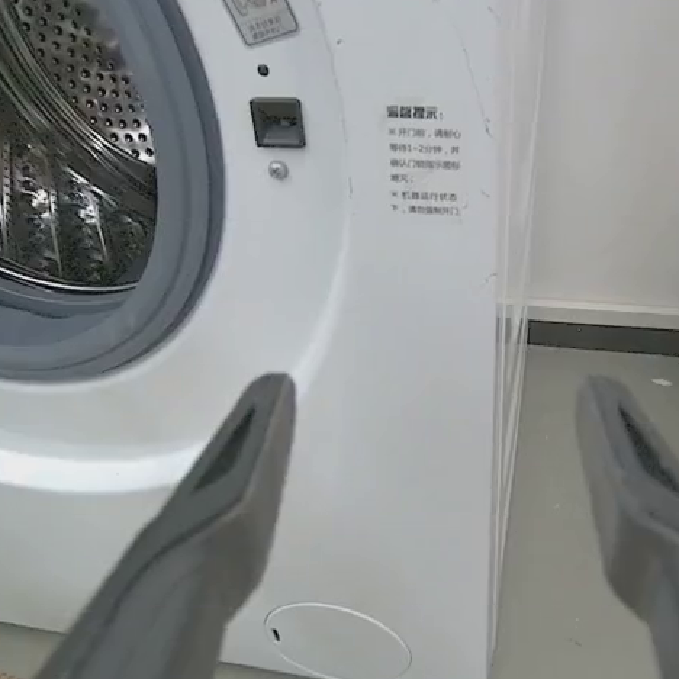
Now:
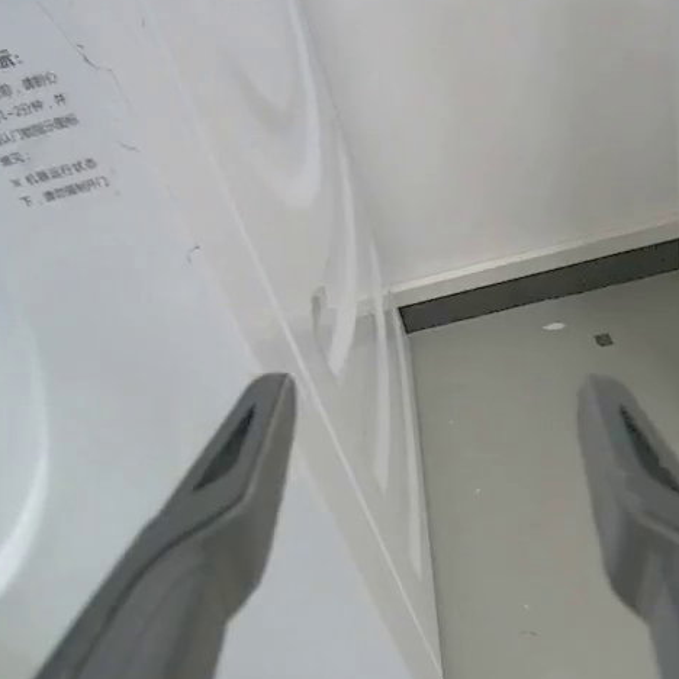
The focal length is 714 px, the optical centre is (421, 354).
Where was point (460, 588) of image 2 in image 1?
[523, 584]
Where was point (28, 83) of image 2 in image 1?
[438, 133]
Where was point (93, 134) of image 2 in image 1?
[466, 179]
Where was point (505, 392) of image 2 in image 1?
hidden
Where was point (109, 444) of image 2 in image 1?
[357, 388]
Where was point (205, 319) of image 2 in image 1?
[475, 324]
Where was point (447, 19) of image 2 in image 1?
[666, 85]
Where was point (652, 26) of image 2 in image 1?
out of view
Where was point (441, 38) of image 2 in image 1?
[655, 99]
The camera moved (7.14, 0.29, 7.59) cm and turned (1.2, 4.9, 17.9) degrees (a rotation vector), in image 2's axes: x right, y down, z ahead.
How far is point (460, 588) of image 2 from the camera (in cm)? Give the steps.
In image 1: (523, 584)
Lens distortion: small
Without the rotation = (523, 584) rotated by (-1.2, -4.9, -17.9) degrees = (530, 564)
Shift in x = 530 - 460 = 70 px
Pixels from centre = 530 - 421 = 109 px
Depth = (focal length * move right - pixels from centre * move ahead) / shift = (714 * 7.14 - 109 * 7.59) / 70 = (5097.96 - 827.31) / 70 = 4270.65 / 70 = 61.0 cm
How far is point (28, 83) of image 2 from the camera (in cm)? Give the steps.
In image 1: (438, 133)
Lens distortion: small
Without the rotation = (438, 133) rotated by (-1.2, -4.9, -17.9) degrees = (311, 163)
Shift in x = 311 - 28 = 283 px
Pixels from centre = 311 - 421 = -110 px
Depth = (focal length * move right - pixels from centre * move ahead) / shift = (714 * 7.14 - (-110) * 7.59) / 283 = (5097.96 - (-834.9)) / 283 = 5932.86 / 283 = 21.0 cm
